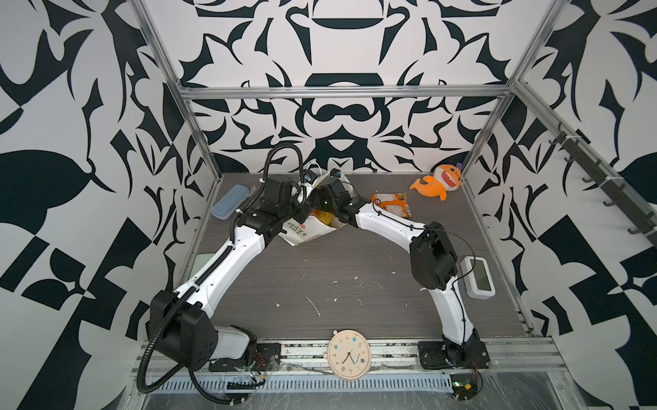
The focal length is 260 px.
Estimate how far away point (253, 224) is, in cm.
54.6
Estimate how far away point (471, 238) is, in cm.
54.8
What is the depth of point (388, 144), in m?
1.166
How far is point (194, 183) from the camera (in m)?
1.093
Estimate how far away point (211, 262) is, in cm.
47.4
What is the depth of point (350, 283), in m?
0.900
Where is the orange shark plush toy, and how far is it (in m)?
(447, 177), 1.112 m
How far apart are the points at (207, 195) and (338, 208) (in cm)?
76.9
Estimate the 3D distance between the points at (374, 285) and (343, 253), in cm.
15.9
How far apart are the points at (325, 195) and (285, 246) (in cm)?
33.3
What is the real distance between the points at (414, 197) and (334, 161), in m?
0.404
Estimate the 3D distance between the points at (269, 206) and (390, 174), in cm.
81.2
